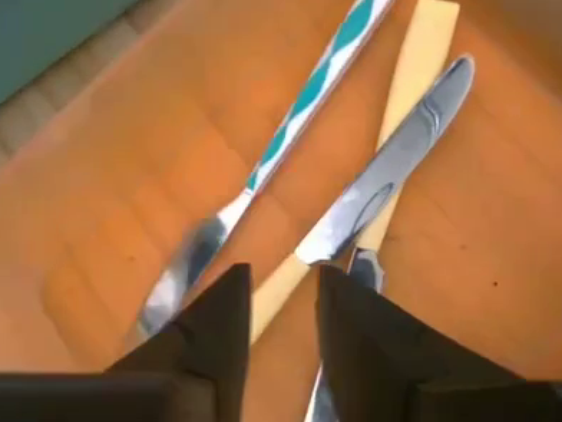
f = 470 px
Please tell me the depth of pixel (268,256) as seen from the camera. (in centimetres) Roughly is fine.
It's 21 cm away.

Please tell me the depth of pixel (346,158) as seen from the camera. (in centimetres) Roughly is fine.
It's 21 cm away.

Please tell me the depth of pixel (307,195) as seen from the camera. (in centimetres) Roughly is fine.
It's 21 cm away.

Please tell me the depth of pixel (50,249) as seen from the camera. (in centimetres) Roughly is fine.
It's 22 cm away.

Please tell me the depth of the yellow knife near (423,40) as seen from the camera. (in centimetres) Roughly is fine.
It's 20 cm away.

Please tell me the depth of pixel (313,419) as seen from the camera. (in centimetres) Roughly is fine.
It's 19 cm away.

